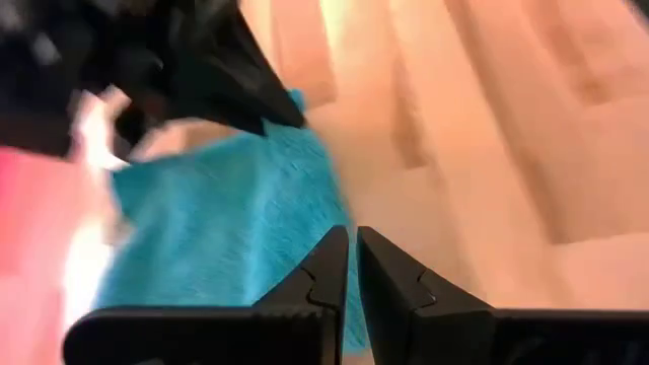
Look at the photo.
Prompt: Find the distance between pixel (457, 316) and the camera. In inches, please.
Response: About 1.8 in from the camera.

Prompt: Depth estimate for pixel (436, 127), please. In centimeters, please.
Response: It's roughly 17.2 cm from the lens.

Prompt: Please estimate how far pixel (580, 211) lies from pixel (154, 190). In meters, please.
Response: Around 0.221 m, point to point.

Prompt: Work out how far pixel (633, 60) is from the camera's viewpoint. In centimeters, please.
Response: Approximately 16.1 cm.

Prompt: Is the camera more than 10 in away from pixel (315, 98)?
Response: No

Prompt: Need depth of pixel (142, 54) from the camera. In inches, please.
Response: Approximately 5.8 in.

